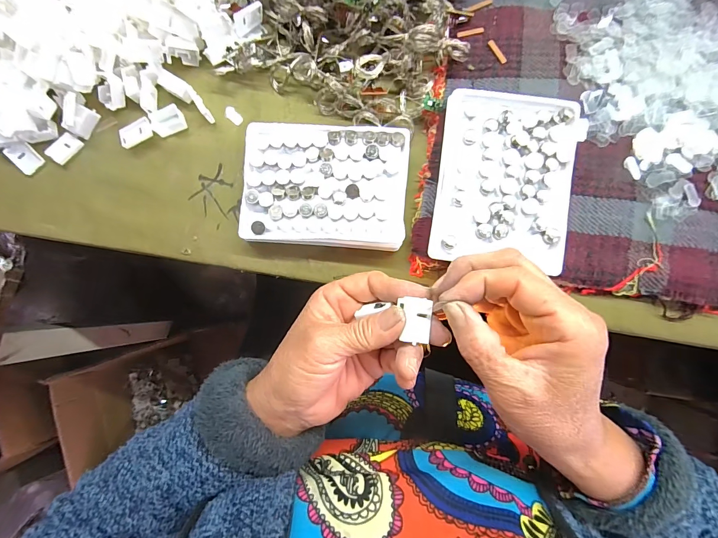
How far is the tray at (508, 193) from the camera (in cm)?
26.0
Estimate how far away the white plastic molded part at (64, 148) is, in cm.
30.0
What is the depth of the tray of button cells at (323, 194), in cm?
28.0
